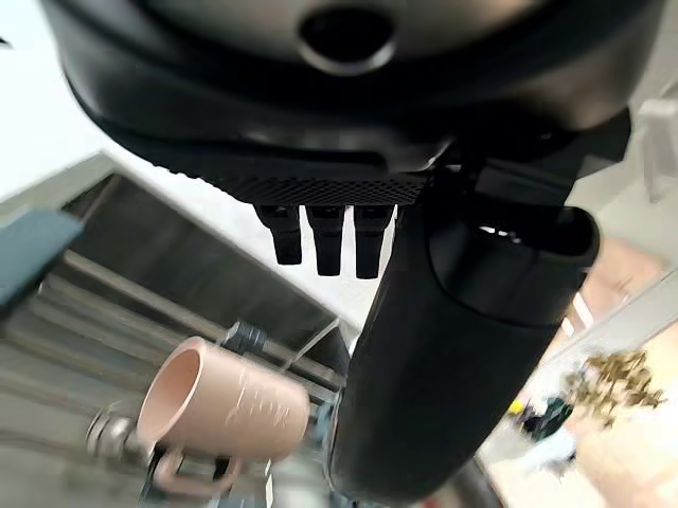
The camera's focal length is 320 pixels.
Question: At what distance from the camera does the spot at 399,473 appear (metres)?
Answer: 0.084 metres

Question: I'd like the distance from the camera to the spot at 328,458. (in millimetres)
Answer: 106 millimetres

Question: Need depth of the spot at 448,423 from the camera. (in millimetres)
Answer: 75 millimetres

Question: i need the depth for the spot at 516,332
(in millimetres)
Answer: 63 millimetres

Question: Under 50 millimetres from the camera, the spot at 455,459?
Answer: No

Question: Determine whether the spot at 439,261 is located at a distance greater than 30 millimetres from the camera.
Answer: Yes

